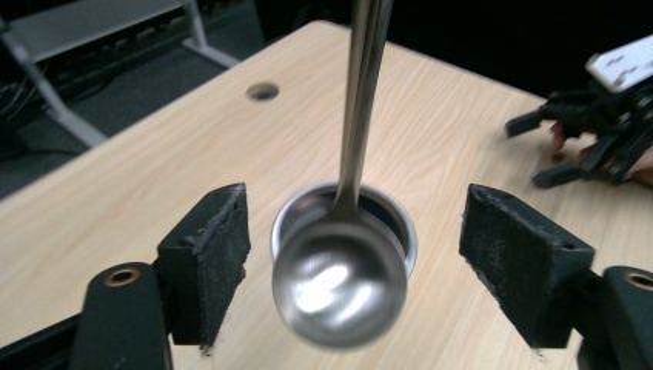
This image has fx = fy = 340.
[INFO] the spot at column 307, row 188 vs the spot at column 552, row 73 nearer camera: the spot at column 307, row 188
[INFO] depth of the spot at column 573, row 258: 6.7 centimetres
[INFO] viewer distance to the spot at column 384, row 208: 36.8 centimetres
